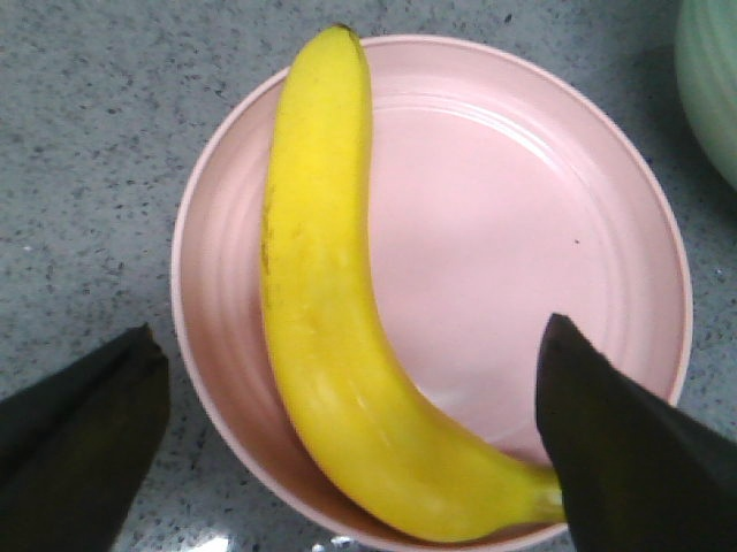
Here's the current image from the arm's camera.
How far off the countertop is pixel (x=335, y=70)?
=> Approximately 46 millimeters
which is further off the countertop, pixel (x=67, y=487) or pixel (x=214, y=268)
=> Pixel (x=67, y=487)
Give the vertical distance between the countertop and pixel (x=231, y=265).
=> Approximately 19 millimeters
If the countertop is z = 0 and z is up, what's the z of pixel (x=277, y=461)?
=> Approximately 22 millimeters
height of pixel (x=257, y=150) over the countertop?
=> Approximately 25 millimeters
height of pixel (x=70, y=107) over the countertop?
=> Approximately 0 millimeters
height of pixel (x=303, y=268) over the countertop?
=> Approximately 45 millimeters
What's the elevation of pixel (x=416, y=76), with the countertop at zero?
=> Approximately 18 millimeters
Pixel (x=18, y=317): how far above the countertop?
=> Approximately 0 millimeters
